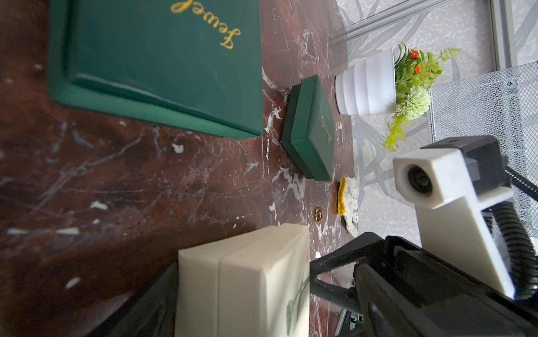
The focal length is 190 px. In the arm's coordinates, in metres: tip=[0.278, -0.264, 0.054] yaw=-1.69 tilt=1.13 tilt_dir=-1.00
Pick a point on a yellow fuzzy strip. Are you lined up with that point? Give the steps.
Yellow fuzzy strip: at (342, 181)
Where the gripper would land if lowered vertically: (267, 274)
Gap right in the picture ≈ 0.352 m
Gap up in the picture ≈ 0.068 m
Picture right, in the arm's axes = (cos(yaw), sin(yaw)) = (cos(-1.69), sin(-1.69)) = (-0.119, -0.993)
Picture up, in the arm's axes = (-sin(yaw), cos(yaw)) = (0.993, -0.119)
Move = gap right * picture right + gap up * picture up = 0.352 * (-0.119, -0.993) + 0.068 * (0.993, -0.119) = (0.026, -0.358) m
Goal = tip + move = (0.278, -0.264) + (0.026, -0.358) = (0.304, -0.622) m
Length of the move = sqrt(0.026^2 + (-0.358)^2) = 0.359 m
Lined up (within 0.02 m)? 0.359 >= 0.02, so no
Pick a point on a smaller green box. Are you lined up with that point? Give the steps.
Smaller green box: at (307, 139)
Where the gripper would land if lowered vertically: (267, 274)
Gap right in the picture ≈ 0.082 m
Gap up in the picture ≈ 0.087 m
Picture right, in the arm's axes = (cos(yaw), sin(yaw)) = (cos(-1.69), sin(-1.69)) = (-0.119, -0.993)
Picture up, in the arm's axes = (-sin(yaw), cos(yaw)) = (0.993, -0.119)
Move = gap right * picture right + gap up * picture up = 0.082 * (-0.119, -0.993) + 0.087 * (0.993, -0.119) = (0.077, -0.092) m
Goal = tip + move = (0.278, -0.264) + (0.077, -0.092) = (0.355, -0.356) m
Length of the move = sqrt(0.077^2 + (-0.092)^2) = 0.120 m
Lined up (within 0.02 m)? 0.120 >= 0.02, so no
